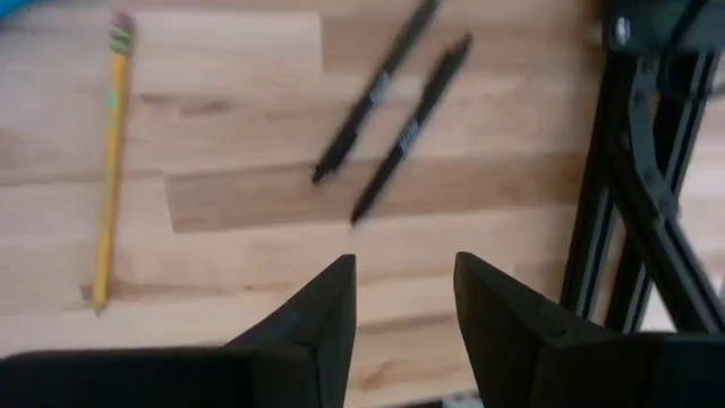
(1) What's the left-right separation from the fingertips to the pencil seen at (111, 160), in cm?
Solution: 16.7 centimeters left, roughly.
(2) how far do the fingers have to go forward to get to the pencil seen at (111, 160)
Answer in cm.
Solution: Estimated 11.9 centimeters.
